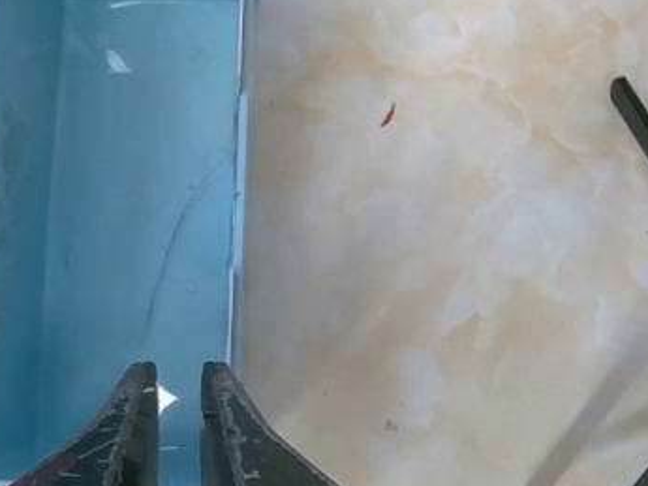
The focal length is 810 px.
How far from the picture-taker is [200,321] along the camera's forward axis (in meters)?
0.270

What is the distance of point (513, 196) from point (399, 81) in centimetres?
5.5

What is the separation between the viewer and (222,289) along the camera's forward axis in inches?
10.67

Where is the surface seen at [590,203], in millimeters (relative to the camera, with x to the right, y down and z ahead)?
(86, -13, 282)

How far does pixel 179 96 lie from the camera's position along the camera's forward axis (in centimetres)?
28.0

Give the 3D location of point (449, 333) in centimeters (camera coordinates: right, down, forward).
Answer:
(4.0, 3.0, 27.6)

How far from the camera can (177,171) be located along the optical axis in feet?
0.907

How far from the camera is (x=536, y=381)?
27.4cm

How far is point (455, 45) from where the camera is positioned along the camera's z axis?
289 millimetres

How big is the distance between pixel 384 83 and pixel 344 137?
0.076 ft

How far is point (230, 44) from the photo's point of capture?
28.3 centimetres

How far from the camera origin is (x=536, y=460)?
0.271 meters

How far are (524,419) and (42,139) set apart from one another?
182mm

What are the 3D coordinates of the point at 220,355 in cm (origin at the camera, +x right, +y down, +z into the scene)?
(-3.5, 3.8, 26.8)

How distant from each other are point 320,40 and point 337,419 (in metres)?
0.131

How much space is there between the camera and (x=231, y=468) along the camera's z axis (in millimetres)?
93

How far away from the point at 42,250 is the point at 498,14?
0.175 metres

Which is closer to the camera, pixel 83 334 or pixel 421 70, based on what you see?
pixel 83 334

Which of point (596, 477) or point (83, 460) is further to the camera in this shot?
point (596, 477)

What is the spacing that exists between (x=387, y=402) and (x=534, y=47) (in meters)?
0.130

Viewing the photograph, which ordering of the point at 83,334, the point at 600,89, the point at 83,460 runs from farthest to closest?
the point at 600,89
the point at 83,334
the point at 83,460

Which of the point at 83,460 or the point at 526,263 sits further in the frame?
the point at 526,263

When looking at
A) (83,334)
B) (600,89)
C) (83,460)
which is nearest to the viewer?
(83,460)
